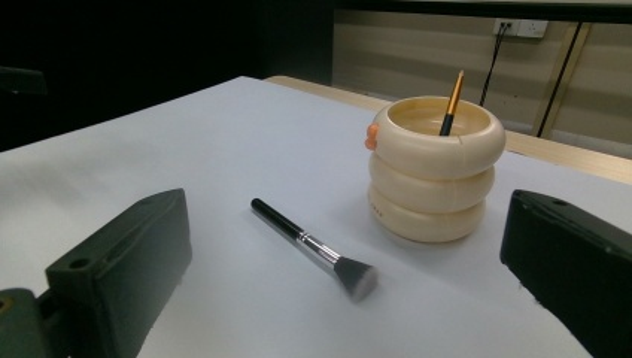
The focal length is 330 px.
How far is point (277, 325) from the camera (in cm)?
22.1
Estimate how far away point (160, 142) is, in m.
0.47
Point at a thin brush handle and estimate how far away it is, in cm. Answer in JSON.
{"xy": [291, 228], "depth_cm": 28.5}
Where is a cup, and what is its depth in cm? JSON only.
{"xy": [431, 169], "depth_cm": 22.9}
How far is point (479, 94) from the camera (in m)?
1.41
